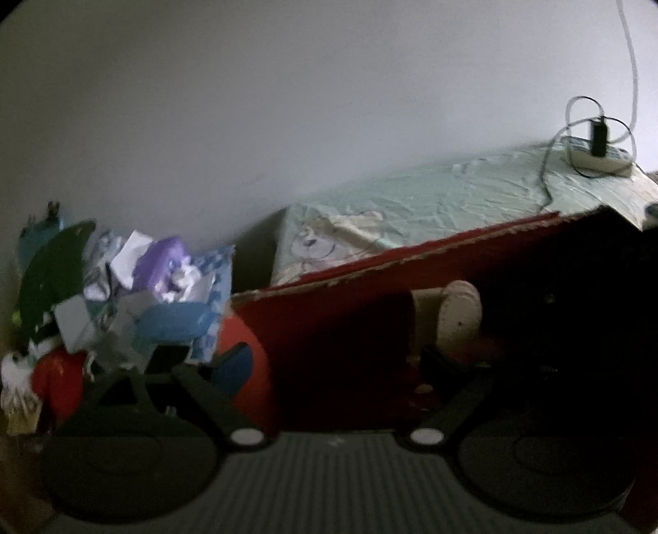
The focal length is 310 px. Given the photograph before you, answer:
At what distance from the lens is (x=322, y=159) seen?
1.786ft

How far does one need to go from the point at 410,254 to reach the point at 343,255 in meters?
0.239

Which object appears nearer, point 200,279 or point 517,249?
point 517,249

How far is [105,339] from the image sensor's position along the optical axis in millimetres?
318

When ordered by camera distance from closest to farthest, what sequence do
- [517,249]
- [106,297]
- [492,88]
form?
[517,249]
[106,297]
[492,88]

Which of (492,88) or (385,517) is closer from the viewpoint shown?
(385,517)

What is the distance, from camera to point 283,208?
0.599 meters

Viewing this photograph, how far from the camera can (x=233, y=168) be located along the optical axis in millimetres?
536

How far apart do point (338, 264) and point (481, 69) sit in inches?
18.32

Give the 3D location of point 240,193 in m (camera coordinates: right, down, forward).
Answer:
(-0.193, -0.158, 0.568)

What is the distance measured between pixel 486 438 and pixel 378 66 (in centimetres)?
55.3

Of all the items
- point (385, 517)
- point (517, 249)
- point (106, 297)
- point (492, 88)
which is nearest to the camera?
point (385, 517)

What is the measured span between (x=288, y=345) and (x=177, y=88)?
19.84 inches

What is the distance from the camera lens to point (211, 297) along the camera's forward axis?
437mm

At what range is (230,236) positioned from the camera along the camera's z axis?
0.624 meters

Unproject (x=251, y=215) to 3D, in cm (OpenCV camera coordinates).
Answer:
(-17.8, -12.0, 60.0)

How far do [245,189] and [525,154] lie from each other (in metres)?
0.577

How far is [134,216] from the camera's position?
1.844ft

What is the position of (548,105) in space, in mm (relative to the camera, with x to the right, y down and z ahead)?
(456, -367, 477)

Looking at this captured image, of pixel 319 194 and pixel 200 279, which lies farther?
pixel 319 194

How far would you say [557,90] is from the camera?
0.453 m

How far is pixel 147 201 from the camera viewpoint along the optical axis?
54.7 centimetres

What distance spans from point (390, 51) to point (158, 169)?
0.487m
